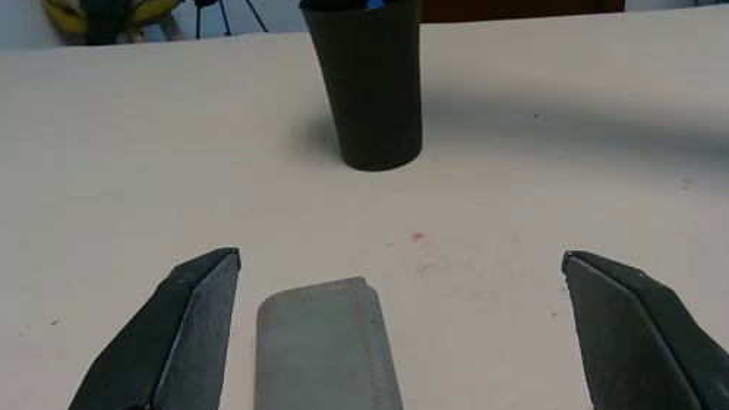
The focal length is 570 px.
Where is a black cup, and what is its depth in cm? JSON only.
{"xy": [362, 21], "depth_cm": 34.1}
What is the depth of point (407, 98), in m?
0.39
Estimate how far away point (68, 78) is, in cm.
73.6
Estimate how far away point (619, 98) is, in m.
0.44
